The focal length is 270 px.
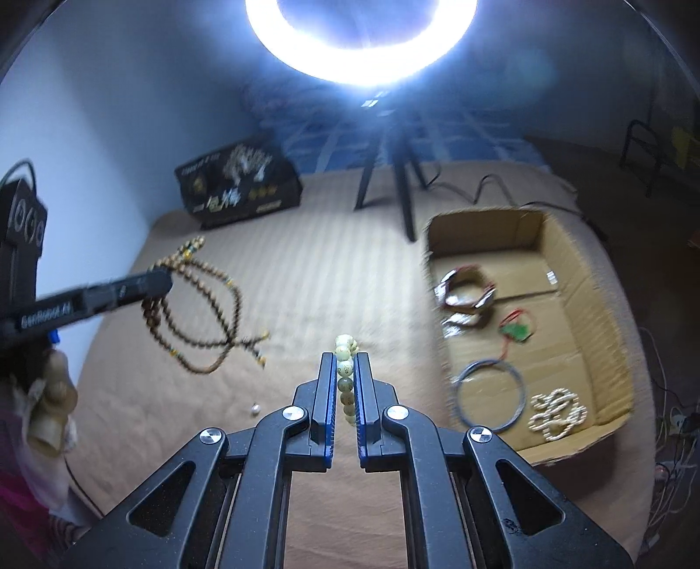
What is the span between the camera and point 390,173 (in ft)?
1.574

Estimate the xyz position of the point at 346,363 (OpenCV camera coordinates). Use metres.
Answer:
(0.001, 0.033, 0.121)

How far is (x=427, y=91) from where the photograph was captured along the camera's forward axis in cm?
83.6

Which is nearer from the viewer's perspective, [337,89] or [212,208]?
[212,208]

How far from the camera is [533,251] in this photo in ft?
0.941

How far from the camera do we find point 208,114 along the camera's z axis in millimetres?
750

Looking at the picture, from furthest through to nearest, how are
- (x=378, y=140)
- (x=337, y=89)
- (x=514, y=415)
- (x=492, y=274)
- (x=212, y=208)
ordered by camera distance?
(x=337, y=89) → (x=212, y=208) → (x=378, y=140) → (x=492, y=274) → (x=514, y=415)

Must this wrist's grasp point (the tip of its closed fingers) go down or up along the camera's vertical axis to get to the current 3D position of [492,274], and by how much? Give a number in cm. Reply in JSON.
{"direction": "up", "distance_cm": 5.7}

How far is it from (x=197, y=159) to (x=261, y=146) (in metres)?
0.134

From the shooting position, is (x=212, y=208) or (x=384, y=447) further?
(x=212, y=208)

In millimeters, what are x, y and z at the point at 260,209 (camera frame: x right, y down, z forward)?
(-159, -154, 476)

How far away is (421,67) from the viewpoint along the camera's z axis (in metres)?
0.213

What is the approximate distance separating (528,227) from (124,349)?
0.672m

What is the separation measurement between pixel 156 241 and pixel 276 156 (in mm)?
404

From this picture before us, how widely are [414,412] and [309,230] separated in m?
0.381

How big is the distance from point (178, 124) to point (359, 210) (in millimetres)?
729

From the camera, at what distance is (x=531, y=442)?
16.8 cm

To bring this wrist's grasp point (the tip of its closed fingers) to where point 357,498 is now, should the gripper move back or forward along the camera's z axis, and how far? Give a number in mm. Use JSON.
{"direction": "forward", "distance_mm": 57}

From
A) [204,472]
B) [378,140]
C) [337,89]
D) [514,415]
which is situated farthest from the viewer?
[337,89]

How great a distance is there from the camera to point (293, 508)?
7.40 inches

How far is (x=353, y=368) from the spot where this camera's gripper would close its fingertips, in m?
0.010

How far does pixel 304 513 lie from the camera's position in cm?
18.3

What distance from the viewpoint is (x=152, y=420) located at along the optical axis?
0.887ft

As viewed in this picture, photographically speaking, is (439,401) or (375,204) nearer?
(439,401)

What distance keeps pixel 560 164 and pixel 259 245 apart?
785 millimetres

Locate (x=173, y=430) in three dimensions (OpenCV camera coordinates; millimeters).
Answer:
(-218, 177, 259)

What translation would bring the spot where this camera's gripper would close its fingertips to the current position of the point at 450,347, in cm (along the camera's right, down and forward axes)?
(10.5, 2.0, 12.1)
